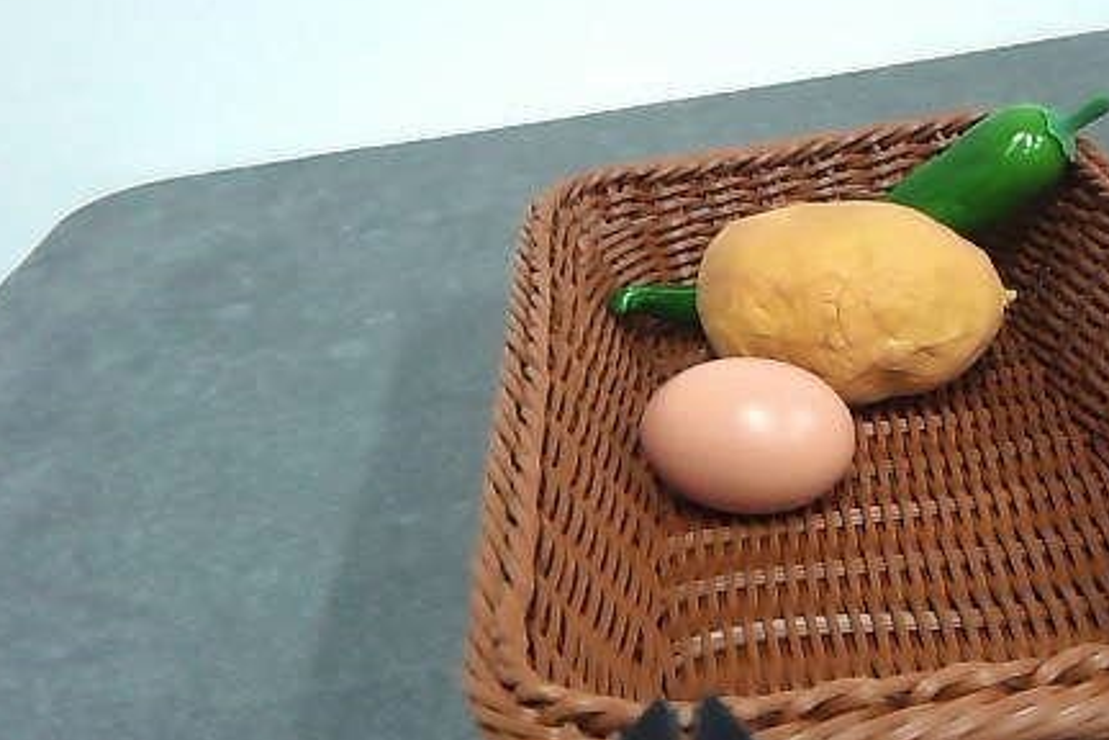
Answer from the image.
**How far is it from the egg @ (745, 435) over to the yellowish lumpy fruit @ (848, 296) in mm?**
58

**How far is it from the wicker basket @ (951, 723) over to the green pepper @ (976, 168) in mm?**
240

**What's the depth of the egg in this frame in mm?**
307

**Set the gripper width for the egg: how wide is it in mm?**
58

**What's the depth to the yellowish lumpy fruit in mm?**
334

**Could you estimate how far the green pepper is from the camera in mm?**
383

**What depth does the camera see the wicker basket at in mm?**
194

